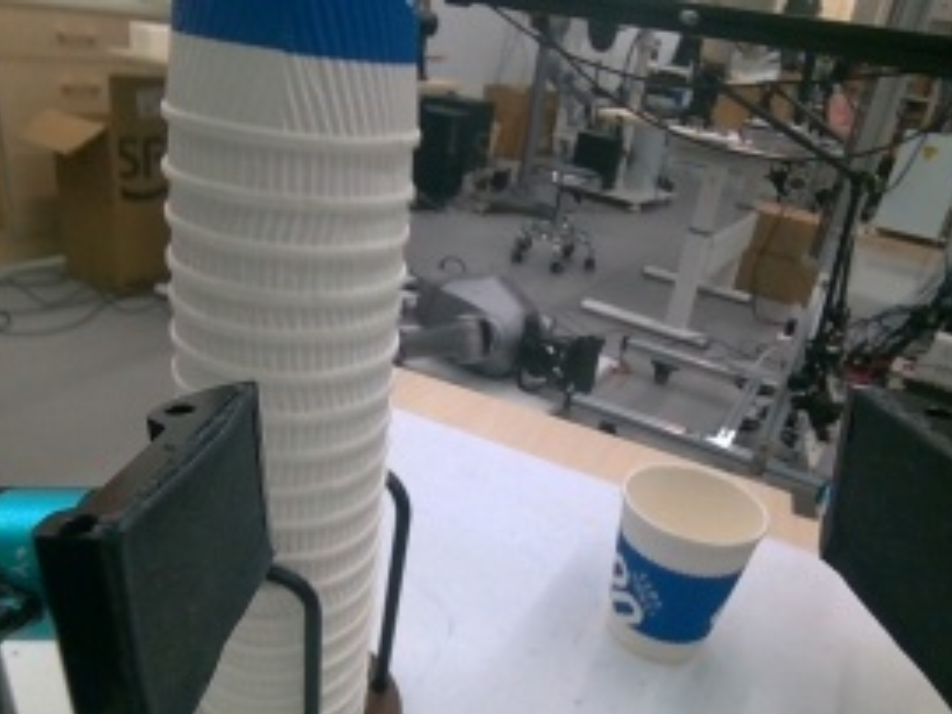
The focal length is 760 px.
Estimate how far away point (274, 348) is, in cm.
23.4
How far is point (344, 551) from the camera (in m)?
0.282
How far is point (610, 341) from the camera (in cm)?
267.3
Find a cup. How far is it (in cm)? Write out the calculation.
Location: (694, 519)
Endpoints: (626, 644), (710, 475)
Apparent size = sqrt((710 - 626)^2 + (644 - 475)^2) = 189 px
True size: about 10.8 cm
Distance from the camera = focal length * true size / apparent size = 760 * 10.8 / 189 = 43.4 cm
